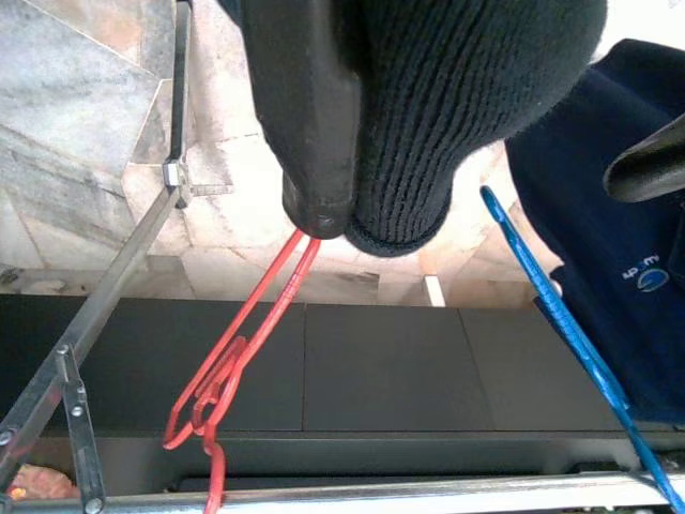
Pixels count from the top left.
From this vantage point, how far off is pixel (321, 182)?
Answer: 78 millimeters
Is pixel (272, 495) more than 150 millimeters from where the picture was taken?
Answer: Yes
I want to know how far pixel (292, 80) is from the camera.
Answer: 70 millimeters
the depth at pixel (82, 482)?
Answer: 333 millimeters
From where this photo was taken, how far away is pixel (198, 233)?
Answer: 1081 millimeters
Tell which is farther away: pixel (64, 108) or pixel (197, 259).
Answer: Pixel (197, 259)
